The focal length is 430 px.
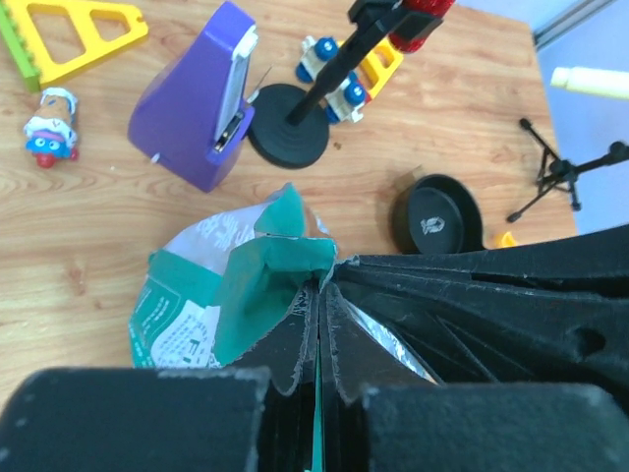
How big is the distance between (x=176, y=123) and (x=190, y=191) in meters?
0.097

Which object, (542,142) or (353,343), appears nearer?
(353,343)

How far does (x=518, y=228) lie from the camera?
683 millimetres

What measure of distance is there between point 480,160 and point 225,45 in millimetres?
498

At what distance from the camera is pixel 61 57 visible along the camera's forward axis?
437mm

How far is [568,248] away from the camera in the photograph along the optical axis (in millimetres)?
121

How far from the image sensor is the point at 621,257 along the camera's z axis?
11.0 centimetres

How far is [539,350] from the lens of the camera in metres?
0.111

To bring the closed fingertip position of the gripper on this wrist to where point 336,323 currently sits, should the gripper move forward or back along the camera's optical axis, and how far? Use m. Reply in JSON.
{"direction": "back", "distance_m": 0.047}

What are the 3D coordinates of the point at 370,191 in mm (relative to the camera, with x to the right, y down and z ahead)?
(75, -60, 571)

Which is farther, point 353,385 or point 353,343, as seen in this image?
point 353,343

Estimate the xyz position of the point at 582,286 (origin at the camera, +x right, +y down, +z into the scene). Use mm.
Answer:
(73, 14, 114)

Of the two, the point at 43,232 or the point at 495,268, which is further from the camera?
the point at 43,232

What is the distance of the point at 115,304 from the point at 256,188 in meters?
0.196

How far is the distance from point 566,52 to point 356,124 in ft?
1.742

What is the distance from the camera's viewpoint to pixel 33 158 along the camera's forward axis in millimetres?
411

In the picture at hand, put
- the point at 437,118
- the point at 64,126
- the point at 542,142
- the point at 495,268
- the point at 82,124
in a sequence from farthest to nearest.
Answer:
the point at 542,142, the point at 437,118, the point at 82,124, the point at 64,126, the point at 495,268

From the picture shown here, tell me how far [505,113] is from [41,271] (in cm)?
71.4

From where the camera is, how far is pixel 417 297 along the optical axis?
0.133 meters

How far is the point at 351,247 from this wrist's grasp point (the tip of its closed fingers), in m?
0.395

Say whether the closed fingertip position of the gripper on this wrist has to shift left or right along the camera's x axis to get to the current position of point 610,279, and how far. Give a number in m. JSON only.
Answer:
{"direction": "right", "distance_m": 0.076}

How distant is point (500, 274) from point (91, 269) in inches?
15.58

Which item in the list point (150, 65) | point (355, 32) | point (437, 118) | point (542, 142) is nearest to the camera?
point (355, 32)

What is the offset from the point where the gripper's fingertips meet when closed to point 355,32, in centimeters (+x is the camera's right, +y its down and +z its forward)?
(3.3, -19.2, 21.2)

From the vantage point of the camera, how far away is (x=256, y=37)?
31.5 cm

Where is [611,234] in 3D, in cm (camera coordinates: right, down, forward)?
(8.3, 0.0, 11.6)

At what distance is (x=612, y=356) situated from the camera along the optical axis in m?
0.098
